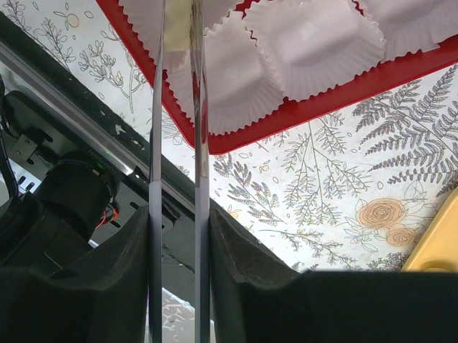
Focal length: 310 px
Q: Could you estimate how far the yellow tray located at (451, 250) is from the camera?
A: 0.298m
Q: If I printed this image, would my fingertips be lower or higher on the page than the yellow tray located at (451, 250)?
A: higher
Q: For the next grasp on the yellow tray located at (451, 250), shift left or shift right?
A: right
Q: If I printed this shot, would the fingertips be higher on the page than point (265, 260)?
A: yes
